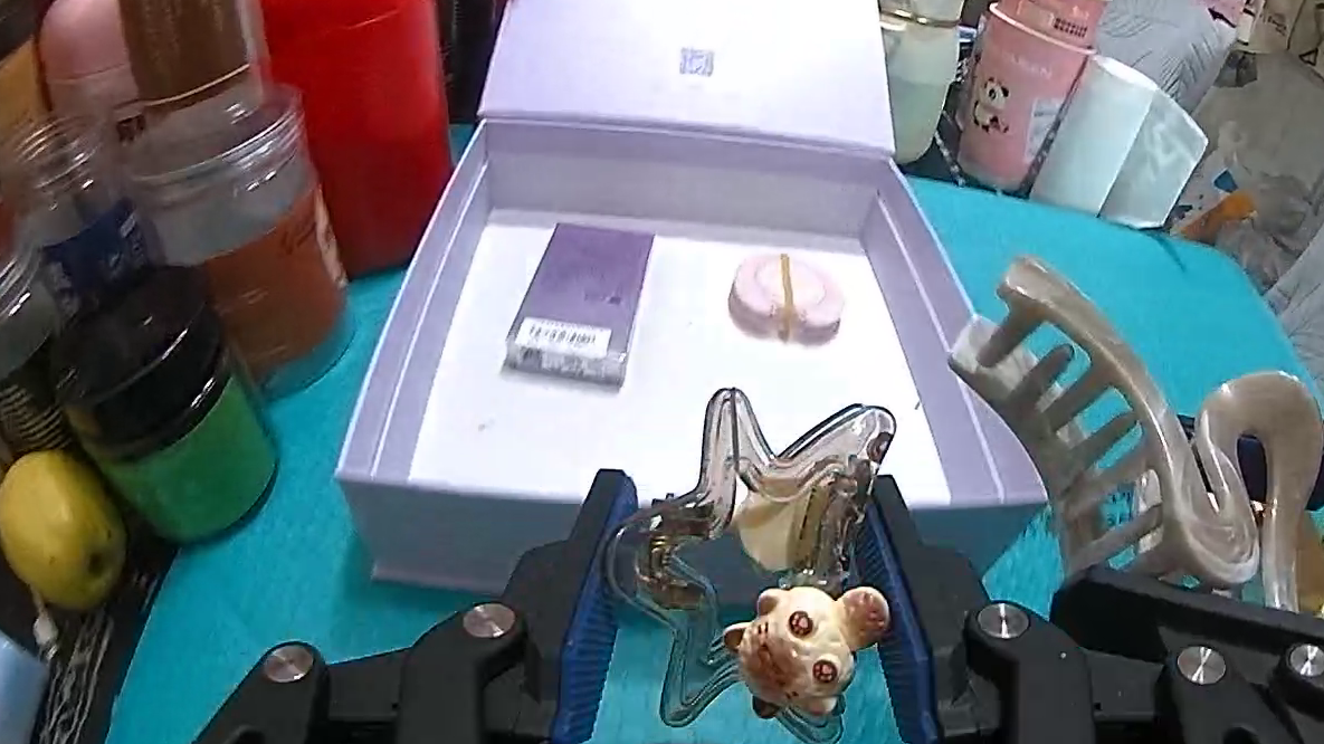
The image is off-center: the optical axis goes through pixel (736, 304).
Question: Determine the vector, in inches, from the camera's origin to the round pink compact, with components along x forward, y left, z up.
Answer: (12.7, -0.8, 0.3)

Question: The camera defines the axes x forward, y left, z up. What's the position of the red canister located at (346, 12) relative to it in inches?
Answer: (9.0, 6.3, 4.8)

